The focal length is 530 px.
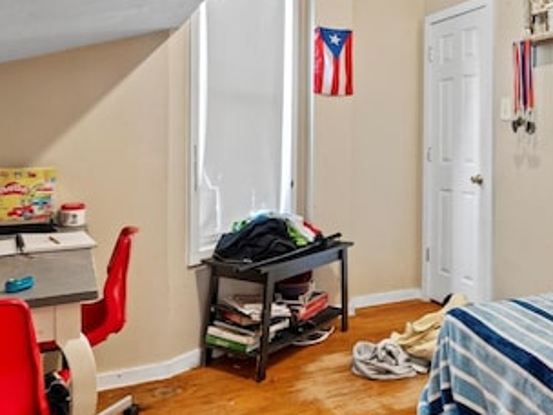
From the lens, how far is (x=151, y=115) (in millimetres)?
2742

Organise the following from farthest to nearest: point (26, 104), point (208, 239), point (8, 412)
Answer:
1. point (208, 239)
2. point (26, 104)
3. point (8, 412)

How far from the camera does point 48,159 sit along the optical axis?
2598mm

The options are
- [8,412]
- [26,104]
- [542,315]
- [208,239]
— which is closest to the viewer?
[8,412]

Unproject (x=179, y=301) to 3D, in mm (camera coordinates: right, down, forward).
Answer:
(-485, 479, 2941)

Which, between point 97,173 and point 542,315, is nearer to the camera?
point 542,315

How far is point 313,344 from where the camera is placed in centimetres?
323

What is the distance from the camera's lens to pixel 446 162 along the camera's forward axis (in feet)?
12.1

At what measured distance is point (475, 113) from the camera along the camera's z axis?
11.1ft

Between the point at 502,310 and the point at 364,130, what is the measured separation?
6.20 feet

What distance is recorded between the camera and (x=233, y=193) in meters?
3.25

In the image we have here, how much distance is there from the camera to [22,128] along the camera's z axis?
2.54m

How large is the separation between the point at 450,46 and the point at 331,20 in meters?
0.88

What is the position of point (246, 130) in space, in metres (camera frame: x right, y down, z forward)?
(-0.17, -0.49, 3.28)

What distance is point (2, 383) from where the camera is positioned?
4.32 feet

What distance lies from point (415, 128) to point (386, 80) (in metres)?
0.44

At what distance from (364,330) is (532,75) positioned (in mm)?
1901

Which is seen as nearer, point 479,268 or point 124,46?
point 124,46

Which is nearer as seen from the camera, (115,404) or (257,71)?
(115,404)

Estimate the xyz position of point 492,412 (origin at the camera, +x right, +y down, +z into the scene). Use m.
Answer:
(0.83, 0.78, 1.98)

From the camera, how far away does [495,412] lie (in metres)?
1.95

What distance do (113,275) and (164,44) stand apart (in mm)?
1194

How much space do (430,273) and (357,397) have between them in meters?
1.62
